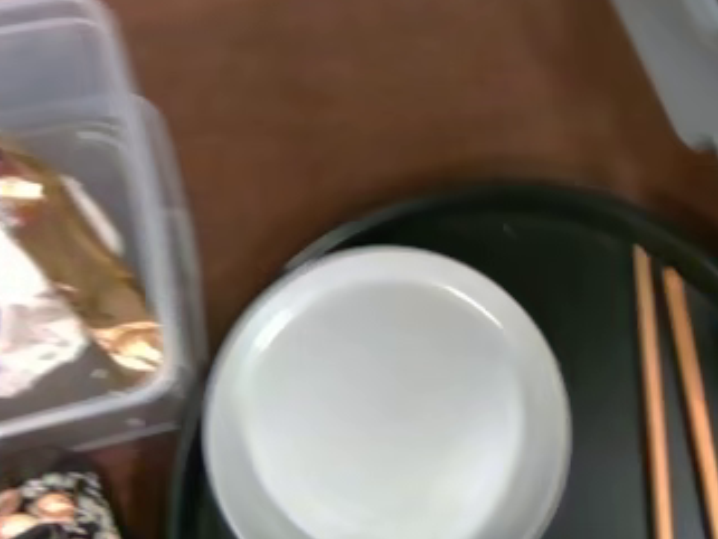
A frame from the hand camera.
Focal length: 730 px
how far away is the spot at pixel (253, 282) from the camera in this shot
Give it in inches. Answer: In this image, the depth of the spot at pixel (253, 282) is roughly 16.4 inches.
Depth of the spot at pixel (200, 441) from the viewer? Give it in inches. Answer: The range from the camera to the spot at pixel (200, 441) is 14.8 inches.
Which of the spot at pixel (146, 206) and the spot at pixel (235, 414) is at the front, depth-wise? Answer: Of the spot at pixel (146, 206) and the spot at pixel (235, 414), the one in front from the camera's view is the spot at pixel (146, 206).
